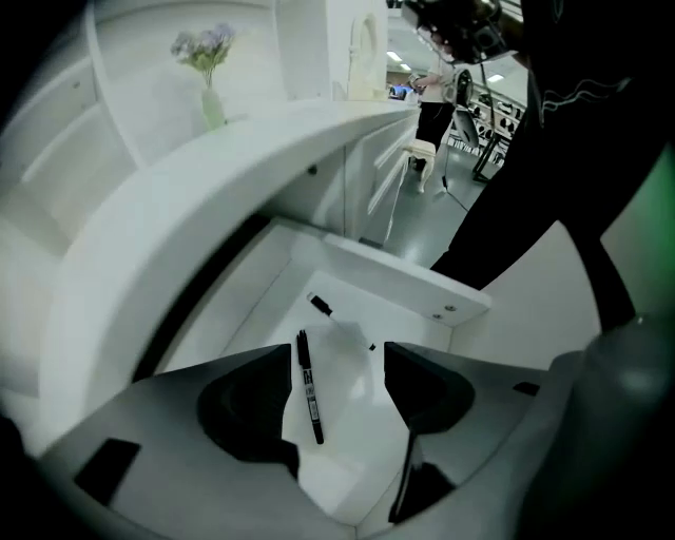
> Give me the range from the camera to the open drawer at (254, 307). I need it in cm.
22.6 cm.
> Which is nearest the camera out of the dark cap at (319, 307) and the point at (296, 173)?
The point at (296, 173).
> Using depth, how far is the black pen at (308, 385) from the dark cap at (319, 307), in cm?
10.8 cm.
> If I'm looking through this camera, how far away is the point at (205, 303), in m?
0.141 m.
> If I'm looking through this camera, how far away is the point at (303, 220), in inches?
8.5 in.
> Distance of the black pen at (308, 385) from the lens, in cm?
18.0 cm.
